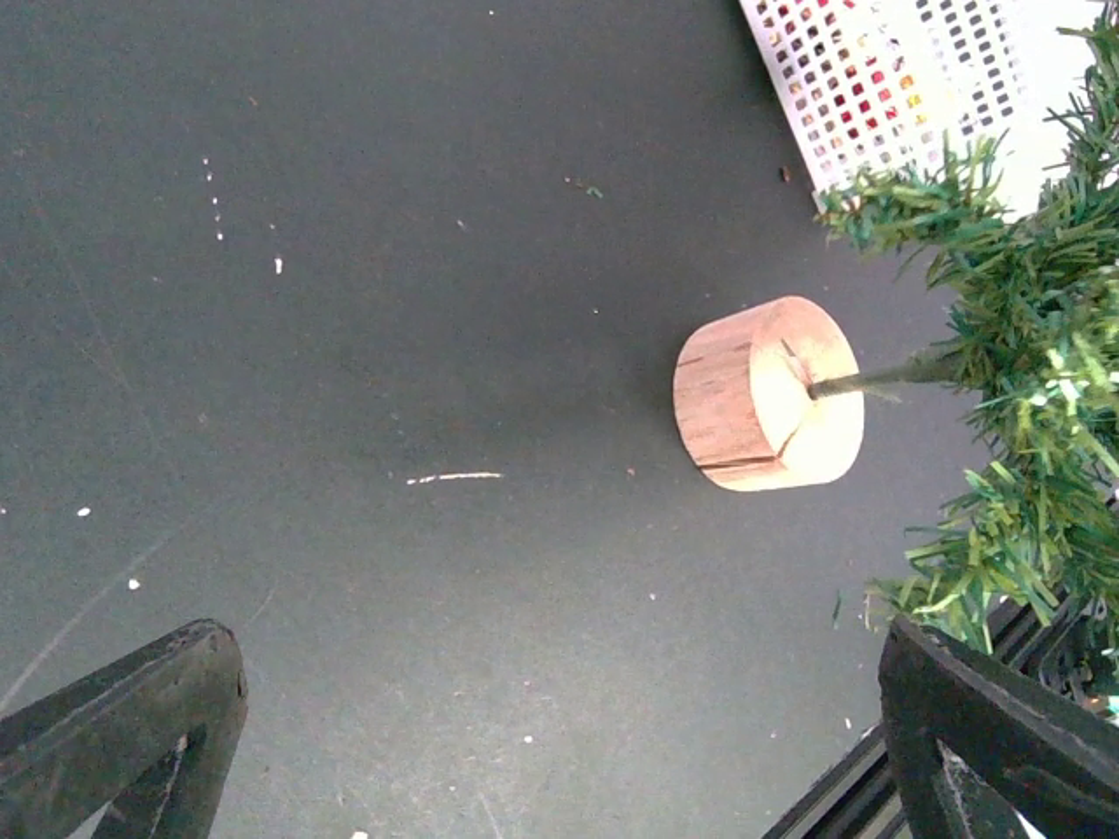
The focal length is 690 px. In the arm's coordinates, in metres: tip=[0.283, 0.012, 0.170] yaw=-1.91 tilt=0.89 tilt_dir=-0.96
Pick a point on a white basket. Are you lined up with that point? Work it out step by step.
White basket: at (876, 77)
Spot straight below the gripper: (282, 618)
Gap right in the picture ≈ 0.278 m
Gap up in the picture ≈ 0.294 m
Picture right, in the arm's axes = (cos(yaw), sin(yaw)) = (cos(-1.91), sin(-1.91)) = (-0.333, -0.943)
Picture up, in the arm's axes = (-sin(yaw), cos(yaw)) = (0.943, -0.333)
Move = gap right × picture right + gap up × picture up = 0.278 × (-0.333, -0.943) + 0.294 × (0.943, -0.333) = (0.185, -0.360) m
New position = tip + move = (0.283, 0.012) + (0.185, -0.360) = (0.468, -0.348) m
Distance to move = √(0.185² + (-0.360)²) = 0.405 m
Lined up (within 0.02 m)? 0.405 ≥ 0.02, so no
